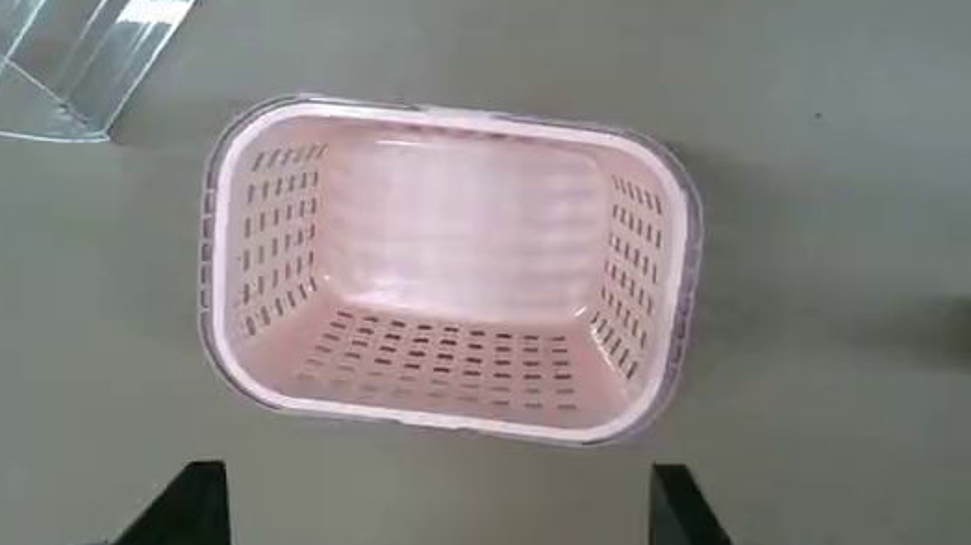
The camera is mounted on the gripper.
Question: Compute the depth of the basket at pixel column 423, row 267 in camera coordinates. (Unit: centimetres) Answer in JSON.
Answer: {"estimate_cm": 61.0}

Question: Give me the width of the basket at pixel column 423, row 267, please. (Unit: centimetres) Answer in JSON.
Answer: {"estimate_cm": 19.9}

